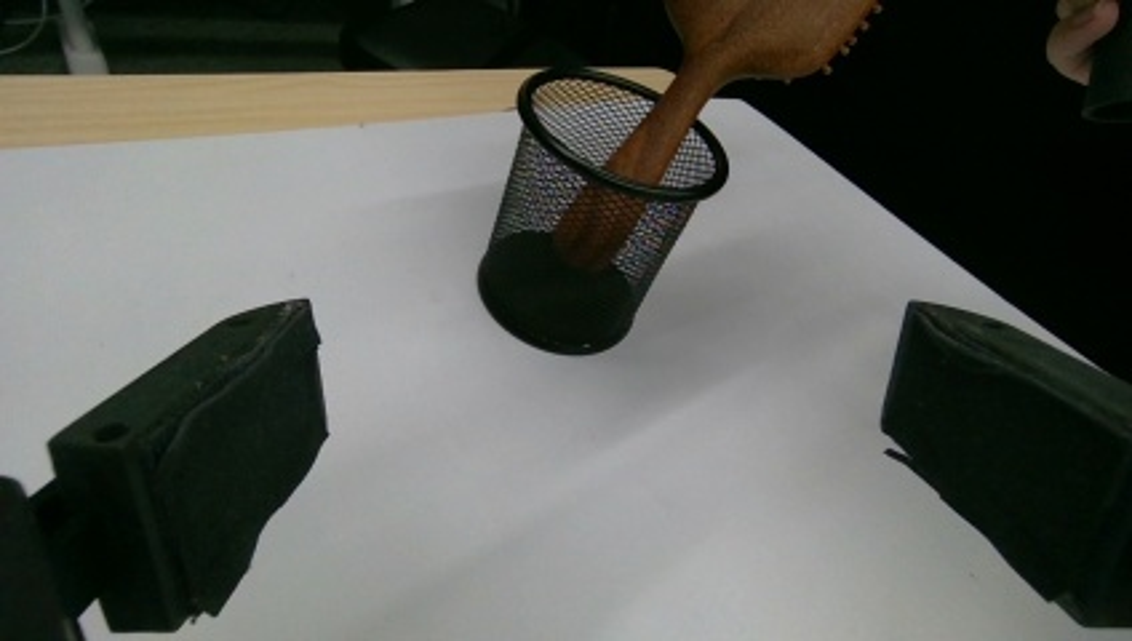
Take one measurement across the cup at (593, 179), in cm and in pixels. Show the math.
Actual size ≈ 12.7 cm
Edge pixels: (501, 323), (650, 92)
Size in the image = √((650 − 501)² + (323 − 92)²) = 275 px
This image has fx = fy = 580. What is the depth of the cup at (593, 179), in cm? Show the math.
Distance = focal length × actual size / size in the image = 580 × 12.7 / 275 = 26.8 cm
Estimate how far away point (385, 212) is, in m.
0.305
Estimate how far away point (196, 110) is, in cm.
34.4
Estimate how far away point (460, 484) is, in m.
0.216
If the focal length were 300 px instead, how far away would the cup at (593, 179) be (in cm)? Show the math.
Distance = focal length × actual size / size in the image = 300 × 12.7 / 275 = 13.9 cm
